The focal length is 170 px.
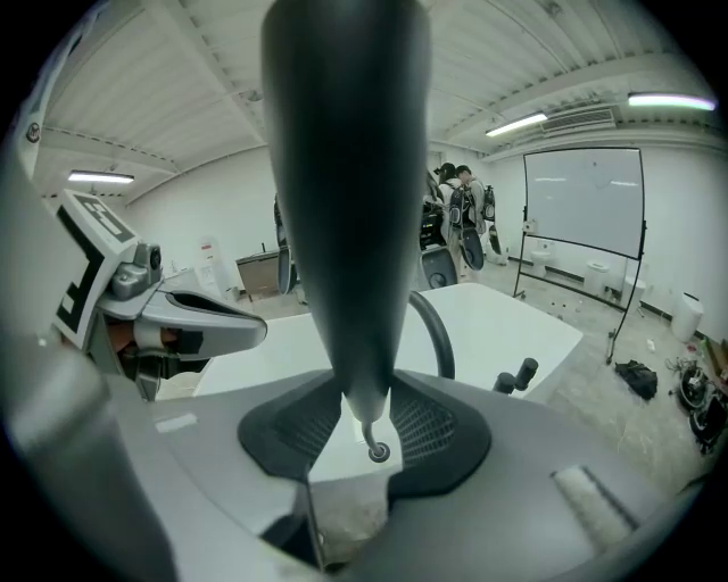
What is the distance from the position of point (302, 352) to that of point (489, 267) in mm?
3586

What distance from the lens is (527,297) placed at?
1700mm

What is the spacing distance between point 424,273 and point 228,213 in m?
3.447

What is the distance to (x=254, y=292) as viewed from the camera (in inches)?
102.16

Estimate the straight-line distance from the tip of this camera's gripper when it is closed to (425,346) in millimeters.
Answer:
579

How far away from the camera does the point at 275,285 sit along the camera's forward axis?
262.5cm

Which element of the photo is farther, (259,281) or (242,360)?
(259,281)

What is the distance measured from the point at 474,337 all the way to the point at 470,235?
1.351 meters

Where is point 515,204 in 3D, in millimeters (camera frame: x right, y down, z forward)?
(3071, -1734, 2689)

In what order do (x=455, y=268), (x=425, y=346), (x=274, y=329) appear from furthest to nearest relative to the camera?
(x=455, y=268), (x=274, y=329), (x=425, y=346)

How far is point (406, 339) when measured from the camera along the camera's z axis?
0.671 metres

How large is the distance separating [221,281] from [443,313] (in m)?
3.681

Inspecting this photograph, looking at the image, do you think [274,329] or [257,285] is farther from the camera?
[257,285]

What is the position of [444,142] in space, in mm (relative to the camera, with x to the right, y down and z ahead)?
(1554, -2946, 2698)

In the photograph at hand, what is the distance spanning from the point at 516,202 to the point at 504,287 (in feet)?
6.928

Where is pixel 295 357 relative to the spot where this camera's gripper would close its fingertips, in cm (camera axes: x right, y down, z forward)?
(-31.5, 25.9, 59.4)

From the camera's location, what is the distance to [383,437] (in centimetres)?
31.4

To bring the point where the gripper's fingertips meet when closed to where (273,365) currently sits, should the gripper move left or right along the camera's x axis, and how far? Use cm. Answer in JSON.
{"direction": "left", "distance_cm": 40.6}

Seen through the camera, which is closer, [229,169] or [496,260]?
[229,169]

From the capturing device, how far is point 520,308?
67.7 cm

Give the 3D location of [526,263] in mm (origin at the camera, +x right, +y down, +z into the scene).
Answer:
(3256, -503, 2771)

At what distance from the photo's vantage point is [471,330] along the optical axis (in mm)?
623

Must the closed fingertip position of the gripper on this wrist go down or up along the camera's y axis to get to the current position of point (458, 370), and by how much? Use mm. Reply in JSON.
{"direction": "down", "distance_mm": 203}

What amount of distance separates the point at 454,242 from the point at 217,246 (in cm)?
382.3

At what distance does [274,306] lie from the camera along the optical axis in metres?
2.353

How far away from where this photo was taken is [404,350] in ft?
2.022

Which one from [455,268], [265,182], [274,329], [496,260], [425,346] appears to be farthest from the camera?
[496,260]
